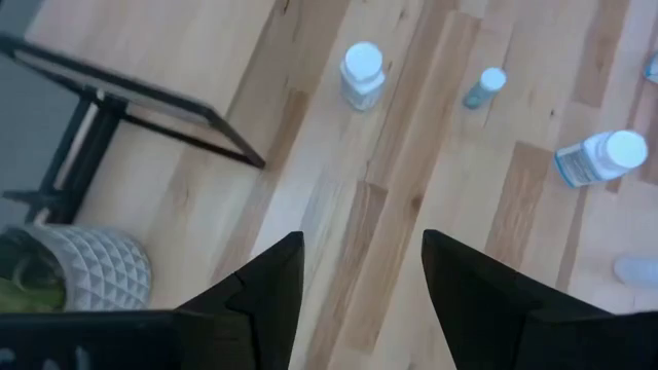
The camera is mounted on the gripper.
Which horizontal and vertical shift centers the end effector on the patterned plant pot at pixel (76, 269)?
A: 23.4 centimetres to the right and 11.0 centimetres up
B: 23.4 centimetres to the right and 11.0 centimetres down
C: 23.4 centimetres to the left and 11.0 centimetres down
D: 23.4 centimetres to the left and 11.0 centimetres up
C
Tell me the distance from the viewpoint to the patterned plant pot at pixel (76, 269).
A: 19.0 centimetres
B: 28.8 centimetres
C: 8.2 centimetres
D: 12.5 centimetres
B
